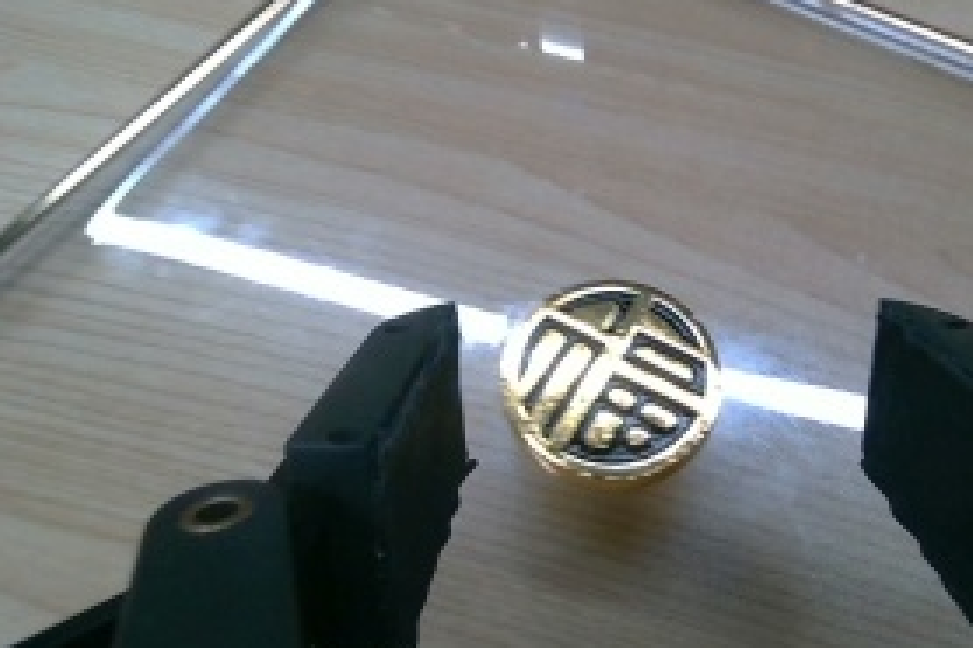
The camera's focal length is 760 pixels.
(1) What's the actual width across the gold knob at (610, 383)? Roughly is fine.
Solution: The estimated width of the gold knob at (610, 383) is 3 cm.
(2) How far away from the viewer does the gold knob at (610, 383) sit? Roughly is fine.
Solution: The estimated depth of the gold knob at (610, 383) from the camera is 11 cm.
